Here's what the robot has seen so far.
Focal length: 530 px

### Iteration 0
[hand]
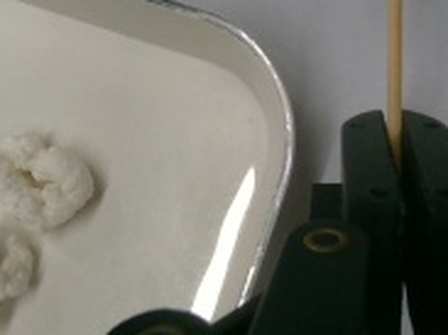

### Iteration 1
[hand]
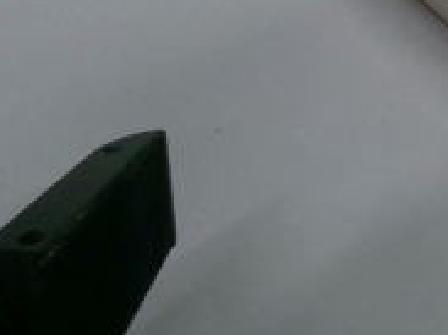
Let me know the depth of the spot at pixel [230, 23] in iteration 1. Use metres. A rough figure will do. 0.16
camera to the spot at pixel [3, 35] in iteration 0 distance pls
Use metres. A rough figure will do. 0.15
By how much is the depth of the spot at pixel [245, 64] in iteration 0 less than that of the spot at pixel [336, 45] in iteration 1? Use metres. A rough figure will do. 0.03
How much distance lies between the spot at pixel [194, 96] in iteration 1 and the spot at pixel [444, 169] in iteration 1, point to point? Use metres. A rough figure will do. 0.07
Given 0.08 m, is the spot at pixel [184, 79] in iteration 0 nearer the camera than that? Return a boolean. false
